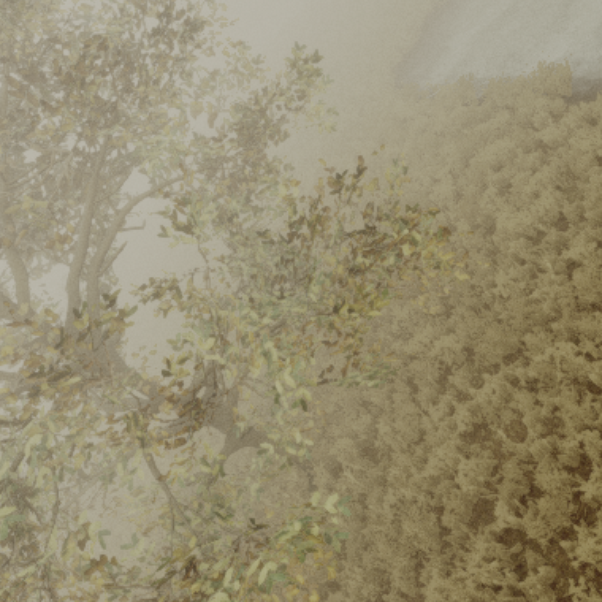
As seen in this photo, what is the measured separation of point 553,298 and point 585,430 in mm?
2066

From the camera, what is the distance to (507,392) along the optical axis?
810 centimetres

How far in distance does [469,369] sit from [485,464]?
5.76 ft

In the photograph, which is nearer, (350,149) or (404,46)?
(350,149)

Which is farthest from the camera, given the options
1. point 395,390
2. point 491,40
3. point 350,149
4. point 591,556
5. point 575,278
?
point 350,149

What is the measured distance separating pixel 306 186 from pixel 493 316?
10.7 meters

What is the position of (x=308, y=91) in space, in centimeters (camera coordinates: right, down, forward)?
(14, -401, 926)

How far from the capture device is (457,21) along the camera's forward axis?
17.0 m

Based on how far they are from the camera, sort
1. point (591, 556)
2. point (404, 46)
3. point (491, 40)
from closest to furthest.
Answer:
point (591, 556) < point (491, 40) < point (404, 46)

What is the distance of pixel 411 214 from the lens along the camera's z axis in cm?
689

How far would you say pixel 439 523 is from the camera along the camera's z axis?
26.2ft

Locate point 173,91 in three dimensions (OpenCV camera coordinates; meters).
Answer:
(-1.77, -2.93, 6.75)

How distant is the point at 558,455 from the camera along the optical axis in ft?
21.9

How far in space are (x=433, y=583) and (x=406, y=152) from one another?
1070 cm

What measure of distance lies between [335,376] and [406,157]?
660cm

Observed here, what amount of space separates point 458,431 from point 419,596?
7.66ft

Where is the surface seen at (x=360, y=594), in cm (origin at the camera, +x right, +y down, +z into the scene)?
(87, 425, 794)

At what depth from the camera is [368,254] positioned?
21.5 feet

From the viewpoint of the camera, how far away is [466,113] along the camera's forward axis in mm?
12012

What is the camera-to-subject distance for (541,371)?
748 cm

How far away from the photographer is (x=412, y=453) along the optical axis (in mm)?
9023

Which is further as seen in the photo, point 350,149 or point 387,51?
point 387,51

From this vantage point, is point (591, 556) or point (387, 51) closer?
point (591, 556)
